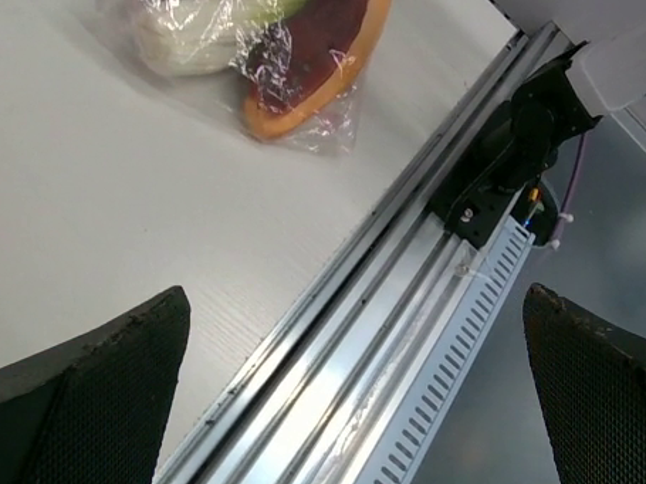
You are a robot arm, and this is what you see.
### the depth at point (x=321, y=429)? Roughly is fine. Reply in plain English.
Somewhere near 414 millimeters.

### What distance separates point (x=234, y=418) from point (x=321, y=429)? Roughly is fine. Reply in plain English.
That's roughly 66 millimeters.

### Taking depth into account, what's the distance between point (x=500, y=51) and point (x=206, y=158)? Roughly is fine. Reply in plain English.
Somewhere around 432 millimeters.

### Compute the depth of point (x=638, y=381) in camera coordinates. Roughly is fine. Reply in plain English.
86 millimeters from the camera.

### How much more distant from the viewpoint is point (x=500, y=51) than point (x=234, y=418)? Roughly is fine. Reply in plain English.
Estimated 293 millimeters.

